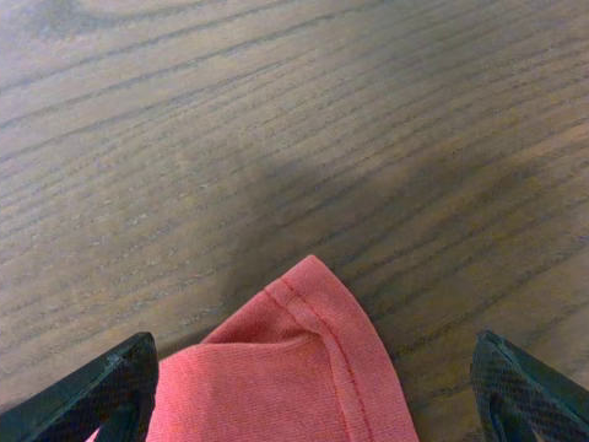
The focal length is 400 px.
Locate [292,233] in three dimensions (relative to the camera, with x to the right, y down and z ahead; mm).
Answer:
(0, 4, 135)

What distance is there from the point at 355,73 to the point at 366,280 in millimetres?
77

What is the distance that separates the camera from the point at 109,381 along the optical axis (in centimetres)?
7.9

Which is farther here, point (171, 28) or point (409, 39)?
point (171, 28)

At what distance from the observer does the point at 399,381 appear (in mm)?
114

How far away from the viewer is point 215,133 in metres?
0.155

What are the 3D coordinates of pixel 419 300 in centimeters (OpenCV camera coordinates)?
(3.8, 2.4, 11.9)

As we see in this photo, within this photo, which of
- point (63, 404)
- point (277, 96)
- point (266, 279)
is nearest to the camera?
point (63, 404)

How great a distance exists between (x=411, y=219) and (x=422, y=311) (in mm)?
29

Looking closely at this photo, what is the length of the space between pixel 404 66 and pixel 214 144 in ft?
0.251

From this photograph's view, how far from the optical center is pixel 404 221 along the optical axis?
0.418 ft

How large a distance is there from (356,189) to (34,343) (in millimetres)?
128

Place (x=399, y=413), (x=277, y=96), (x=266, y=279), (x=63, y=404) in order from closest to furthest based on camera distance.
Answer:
(x=63, y=404), (x=399, y=413), (x=266, y=279), (x=277, y=96)

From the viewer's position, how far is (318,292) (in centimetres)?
12.4

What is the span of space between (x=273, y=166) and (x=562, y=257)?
97 millimetres

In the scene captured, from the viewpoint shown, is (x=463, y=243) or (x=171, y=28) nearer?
(x=463, y=243)

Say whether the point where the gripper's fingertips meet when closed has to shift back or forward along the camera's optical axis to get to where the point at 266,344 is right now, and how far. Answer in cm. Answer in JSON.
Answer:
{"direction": "forward", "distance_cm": 2.9}

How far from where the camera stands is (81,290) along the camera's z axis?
14.9cm

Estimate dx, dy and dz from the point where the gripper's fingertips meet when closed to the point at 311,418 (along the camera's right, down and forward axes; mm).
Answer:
(1, 23, 20)

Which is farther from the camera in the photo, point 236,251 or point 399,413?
point 236,251

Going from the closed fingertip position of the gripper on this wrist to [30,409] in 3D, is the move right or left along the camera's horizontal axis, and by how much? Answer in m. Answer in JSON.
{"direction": "left", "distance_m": 0.046}

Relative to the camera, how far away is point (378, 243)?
0.127m

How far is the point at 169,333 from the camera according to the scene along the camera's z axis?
0.135 metres

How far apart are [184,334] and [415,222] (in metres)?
0.084

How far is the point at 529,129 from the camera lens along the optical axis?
126 mm

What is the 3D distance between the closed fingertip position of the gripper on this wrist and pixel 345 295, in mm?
32

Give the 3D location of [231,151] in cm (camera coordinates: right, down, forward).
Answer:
(-2.3, -2.6, 15.1)
